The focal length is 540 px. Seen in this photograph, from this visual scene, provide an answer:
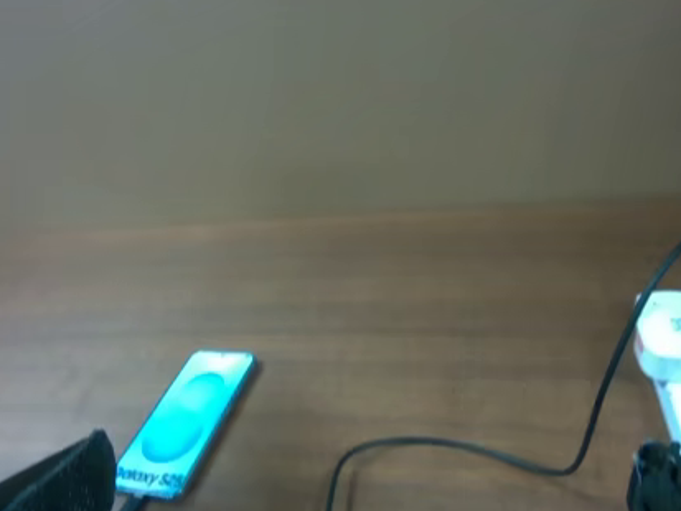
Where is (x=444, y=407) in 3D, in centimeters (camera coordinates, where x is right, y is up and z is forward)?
(8.2, -12.0, 41.5)

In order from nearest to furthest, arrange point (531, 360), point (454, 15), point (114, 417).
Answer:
point (531, 360), point (114, 417), point (454, 15)

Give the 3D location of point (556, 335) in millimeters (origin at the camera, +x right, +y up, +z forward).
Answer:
(190, -70, 455)

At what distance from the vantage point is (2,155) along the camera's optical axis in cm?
77.4

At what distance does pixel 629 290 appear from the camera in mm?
487

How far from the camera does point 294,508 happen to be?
1.205 ft

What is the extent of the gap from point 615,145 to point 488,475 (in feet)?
1.390

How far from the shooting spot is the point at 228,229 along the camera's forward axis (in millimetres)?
741

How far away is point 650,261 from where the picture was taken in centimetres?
51.6

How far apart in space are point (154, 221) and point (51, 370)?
0.953 ft

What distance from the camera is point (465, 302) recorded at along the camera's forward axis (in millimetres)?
518

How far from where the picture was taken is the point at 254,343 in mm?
525

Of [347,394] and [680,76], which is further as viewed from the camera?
[680,76]

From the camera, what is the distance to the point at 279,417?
438mm

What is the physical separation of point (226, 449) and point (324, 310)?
0.571ft

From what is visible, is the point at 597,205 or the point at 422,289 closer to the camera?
the point at 422,289

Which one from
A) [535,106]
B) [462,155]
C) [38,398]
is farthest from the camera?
[462,155]

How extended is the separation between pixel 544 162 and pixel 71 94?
591 mm

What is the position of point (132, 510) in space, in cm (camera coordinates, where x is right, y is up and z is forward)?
(-14.9, -18.3, 38.7)

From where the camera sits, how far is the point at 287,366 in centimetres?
48.8

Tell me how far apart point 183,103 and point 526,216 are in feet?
1.443

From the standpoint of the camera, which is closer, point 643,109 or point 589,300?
point 589,300
